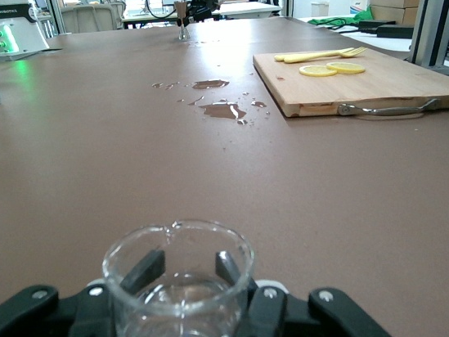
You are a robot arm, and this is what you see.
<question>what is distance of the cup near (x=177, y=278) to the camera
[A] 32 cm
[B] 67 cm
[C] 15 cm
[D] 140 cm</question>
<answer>[C] 15 cm</answer>
